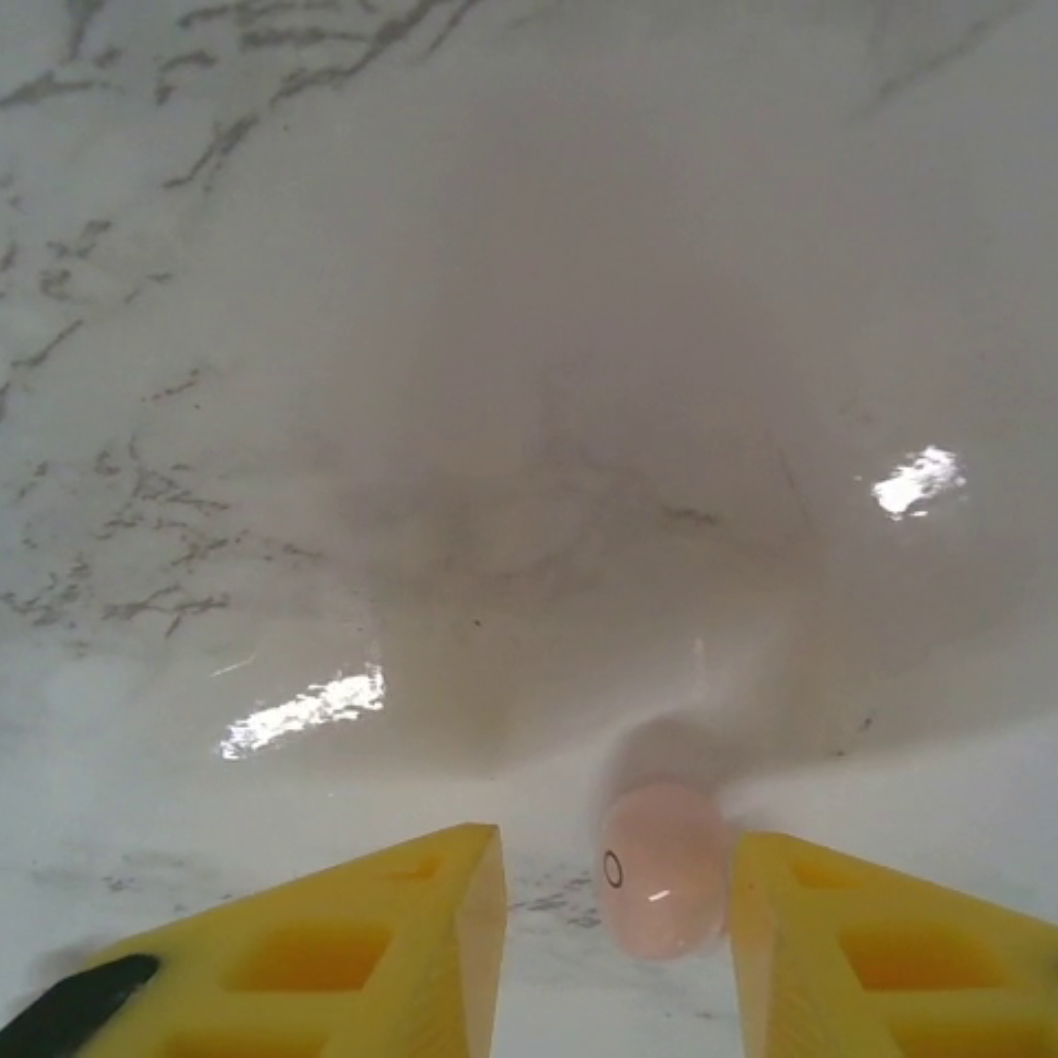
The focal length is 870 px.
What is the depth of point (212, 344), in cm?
8.3
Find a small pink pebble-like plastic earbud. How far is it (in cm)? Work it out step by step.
Position in the image: (666, 838)
Edges: (663, 783), (663, 957)
Size in the image = 957 - 783 = 174 px
Real size ≈ 1.9 cm
Distance from the camera = focal length × real size / size in the image = 870 × 1.9 / 174 = 9.5 cm
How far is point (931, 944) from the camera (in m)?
0.070
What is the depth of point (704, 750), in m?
0.103
